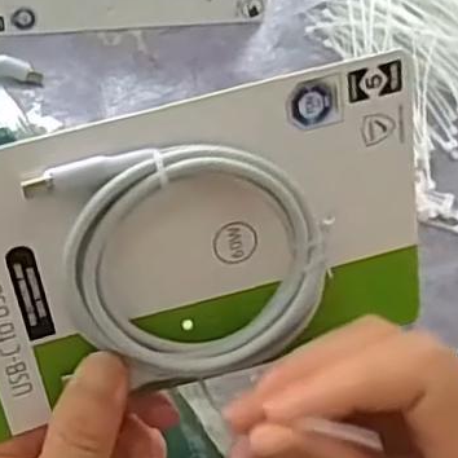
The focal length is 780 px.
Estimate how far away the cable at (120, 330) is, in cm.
24.5
